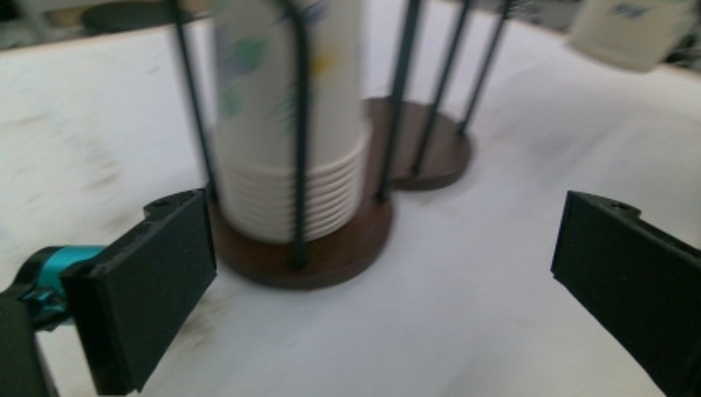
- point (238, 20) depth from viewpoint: 0.117 m
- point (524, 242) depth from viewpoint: 0.208 m
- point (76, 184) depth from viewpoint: 0.207 m
